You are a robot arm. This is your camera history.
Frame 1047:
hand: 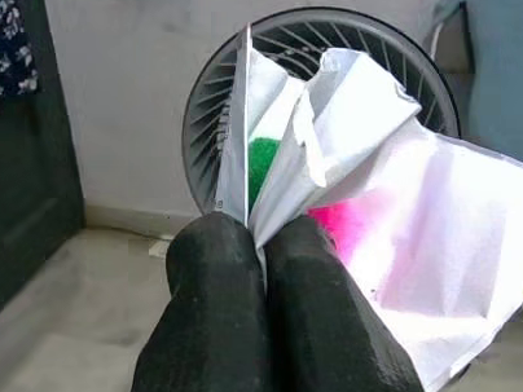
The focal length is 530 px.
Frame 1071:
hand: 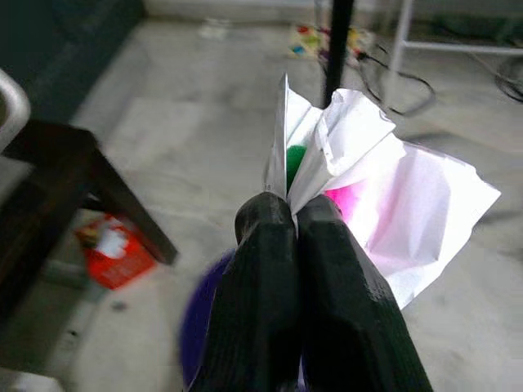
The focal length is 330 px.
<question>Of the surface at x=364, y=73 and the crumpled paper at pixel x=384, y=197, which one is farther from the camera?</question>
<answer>surface at x=364, y=73</answer>
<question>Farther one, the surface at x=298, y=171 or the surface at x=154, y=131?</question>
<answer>surface at x=154, y=131</answer>
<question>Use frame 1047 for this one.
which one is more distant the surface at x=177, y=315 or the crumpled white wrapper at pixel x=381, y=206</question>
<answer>crumpled white wrapper at pixel x=381, y=206</answer>
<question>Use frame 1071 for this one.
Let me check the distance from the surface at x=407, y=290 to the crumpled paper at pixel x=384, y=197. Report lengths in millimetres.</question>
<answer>31</answer>
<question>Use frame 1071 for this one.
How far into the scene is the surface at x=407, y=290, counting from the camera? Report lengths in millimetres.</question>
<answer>106</answer>
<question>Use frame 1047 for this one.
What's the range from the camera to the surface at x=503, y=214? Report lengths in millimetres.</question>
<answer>110</answer>
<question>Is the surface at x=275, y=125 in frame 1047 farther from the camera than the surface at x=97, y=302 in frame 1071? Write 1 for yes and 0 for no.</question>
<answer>0</answer>
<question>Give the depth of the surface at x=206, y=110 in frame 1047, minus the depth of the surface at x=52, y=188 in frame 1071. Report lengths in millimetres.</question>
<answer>115</answer>
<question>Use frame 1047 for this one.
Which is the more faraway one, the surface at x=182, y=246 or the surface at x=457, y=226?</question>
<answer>surface at x=457, y=226</answer>
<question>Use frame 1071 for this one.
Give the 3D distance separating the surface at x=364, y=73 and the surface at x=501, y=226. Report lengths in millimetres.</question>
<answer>567</answer>
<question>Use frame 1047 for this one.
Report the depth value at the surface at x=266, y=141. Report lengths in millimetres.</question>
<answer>111</answer>
